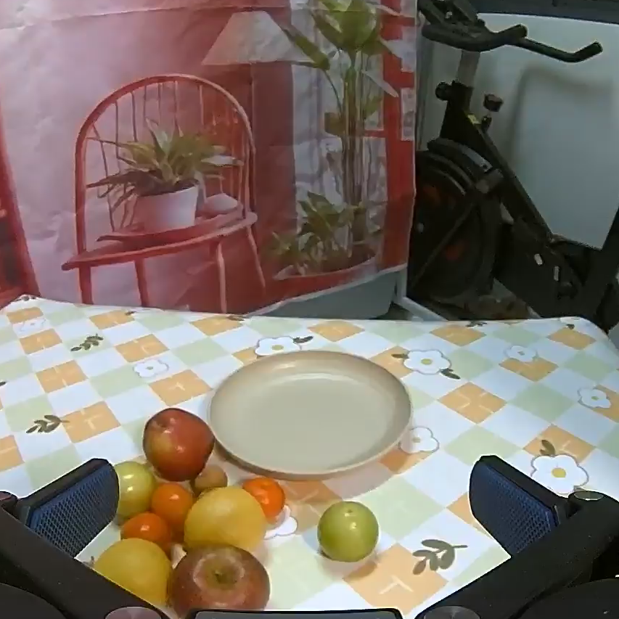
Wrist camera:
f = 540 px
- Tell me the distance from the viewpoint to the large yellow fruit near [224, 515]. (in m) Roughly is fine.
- The camera is 0.37 m from the large yellow fruit near [224, 515].
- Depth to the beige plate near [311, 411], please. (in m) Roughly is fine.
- Roughly 0.54 m.
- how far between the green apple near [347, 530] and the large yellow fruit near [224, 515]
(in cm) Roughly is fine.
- Close to 9 cm.
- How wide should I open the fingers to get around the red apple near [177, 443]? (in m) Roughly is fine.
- Approximately 0.06 m.
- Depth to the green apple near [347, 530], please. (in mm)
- It's 367 mm away.
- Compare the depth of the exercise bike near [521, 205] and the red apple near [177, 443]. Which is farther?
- It's the exercise bike.
